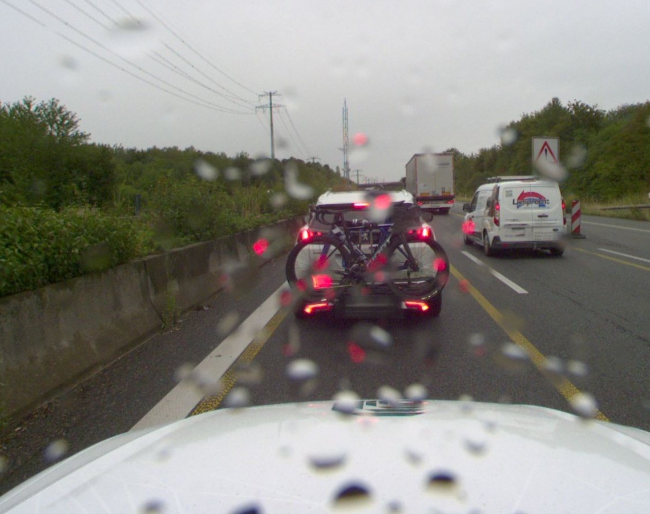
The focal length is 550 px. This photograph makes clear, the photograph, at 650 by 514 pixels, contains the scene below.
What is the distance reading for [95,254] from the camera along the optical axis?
5494 mm

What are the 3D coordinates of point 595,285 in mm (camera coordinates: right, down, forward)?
(4272, 430, 8457)

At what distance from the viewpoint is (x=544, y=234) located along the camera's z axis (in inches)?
463

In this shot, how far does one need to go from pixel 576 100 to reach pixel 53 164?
4797cm

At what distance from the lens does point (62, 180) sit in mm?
43716

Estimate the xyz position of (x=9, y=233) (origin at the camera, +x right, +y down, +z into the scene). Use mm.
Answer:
(-2426, -211, 4546)

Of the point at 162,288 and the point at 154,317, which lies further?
the point at 162,288

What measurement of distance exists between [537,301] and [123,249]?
5274 millimetres

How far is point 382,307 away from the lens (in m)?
5.55

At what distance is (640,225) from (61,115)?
1566 inches

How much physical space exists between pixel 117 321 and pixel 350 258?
94.7 inches

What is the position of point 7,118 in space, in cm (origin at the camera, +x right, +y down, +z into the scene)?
(-2536, -1123, 4589)

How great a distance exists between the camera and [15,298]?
4.39 m

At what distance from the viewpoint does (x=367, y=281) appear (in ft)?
18.8

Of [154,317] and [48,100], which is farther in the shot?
[48,100]

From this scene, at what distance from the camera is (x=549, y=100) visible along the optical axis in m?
63.1

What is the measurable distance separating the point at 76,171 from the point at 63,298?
44682 millimetres

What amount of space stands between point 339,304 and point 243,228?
19.5 feet

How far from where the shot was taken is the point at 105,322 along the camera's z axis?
5643 millimetres

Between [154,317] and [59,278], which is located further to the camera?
[154,317]

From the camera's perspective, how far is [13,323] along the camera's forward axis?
434 cm

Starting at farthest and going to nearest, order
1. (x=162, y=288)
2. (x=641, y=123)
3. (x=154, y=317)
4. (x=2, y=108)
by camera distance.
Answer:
1. (x=2, y=108)
2. (x=641, y=123)
3. (x=162, y=288)
4. (x=154, y=317)

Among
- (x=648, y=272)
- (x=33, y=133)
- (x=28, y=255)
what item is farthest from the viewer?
(x=33, y=133)
